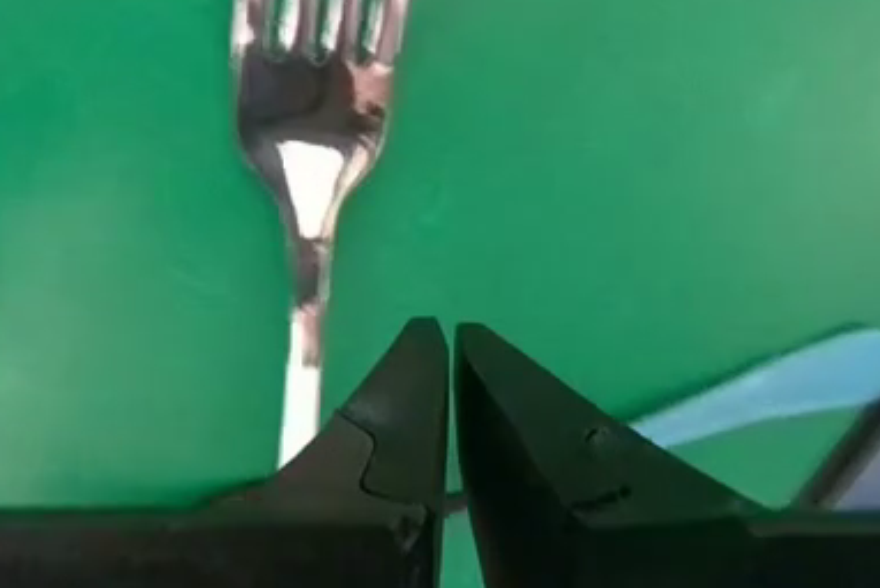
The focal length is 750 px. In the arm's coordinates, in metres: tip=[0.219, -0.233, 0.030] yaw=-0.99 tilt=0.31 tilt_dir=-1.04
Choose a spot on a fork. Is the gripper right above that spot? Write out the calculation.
Fork: at (316, 51)
Spot straight below the gripper: (378, 259)
Error right in the picture ~ -0.011 m
Error up in the picture ~ 0.040 m
Picture right, in the arm's axes = (cos(yaw), sin(yaw)) = (cos(-0.99), sin(-0.99)) = (0.549, -0.836)
Picture up, in the arm's axes = (-sin(yaw), cos(yaw)) = (0.836, 0.549)
Move = error right * picture right + error up * picture up = -0.011 * (0.549, -0.836) + 0.040 * (0.836, 0.549) = (0.027, 0.031) m
Goal = tip + move = (0.219, -0.233) + (0.027, 0.031) = (0.246, -0.202) m
Length of the move = sqrt(0.027**2 + 0.031**2) = 0.041 m
Lined up (within 0.02 m)? 0.041 >= 0.02, so no
